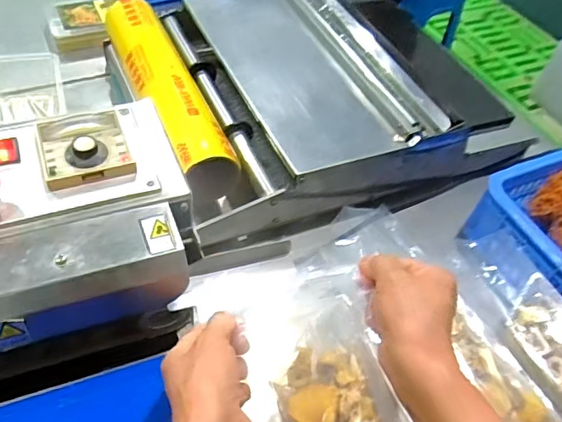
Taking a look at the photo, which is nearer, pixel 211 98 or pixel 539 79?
pixel 211 98

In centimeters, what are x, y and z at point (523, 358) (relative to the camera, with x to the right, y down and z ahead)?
(27.9, 17.2, 59.8)

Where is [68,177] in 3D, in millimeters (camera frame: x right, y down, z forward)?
(-168, -27, 394)

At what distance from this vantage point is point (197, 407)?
0.983 feet

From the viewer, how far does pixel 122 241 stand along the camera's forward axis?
1.240ft

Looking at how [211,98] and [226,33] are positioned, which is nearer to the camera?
[211,98]

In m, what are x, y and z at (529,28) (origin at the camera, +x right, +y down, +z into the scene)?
(1.090, -0.798, 2.418)

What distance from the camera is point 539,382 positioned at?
1.917 feet

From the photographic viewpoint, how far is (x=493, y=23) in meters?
2.552

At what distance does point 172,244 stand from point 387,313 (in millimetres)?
166

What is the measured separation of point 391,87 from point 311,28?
0.616 ft

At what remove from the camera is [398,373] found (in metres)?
0.347

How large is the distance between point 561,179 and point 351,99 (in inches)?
12.23

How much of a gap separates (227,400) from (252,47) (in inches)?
25.99

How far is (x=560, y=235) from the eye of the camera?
69.2cm

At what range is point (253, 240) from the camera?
0.726m

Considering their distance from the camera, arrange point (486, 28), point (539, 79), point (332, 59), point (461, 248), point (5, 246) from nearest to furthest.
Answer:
point (5, 246), point (461, 248), point (332, 59), point (539, 79), point (486, 28)

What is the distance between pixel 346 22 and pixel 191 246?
23.66 inches

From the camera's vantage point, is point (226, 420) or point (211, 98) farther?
point (211, 98)

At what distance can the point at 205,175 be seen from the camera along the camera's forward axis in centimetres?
75.5

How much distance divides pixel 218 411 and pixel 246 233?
0.415 meters

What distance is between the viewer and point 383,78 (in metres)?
0.808

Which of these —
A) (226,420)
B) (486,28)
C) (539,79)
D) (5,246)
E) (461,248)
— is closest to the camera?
(226,420)
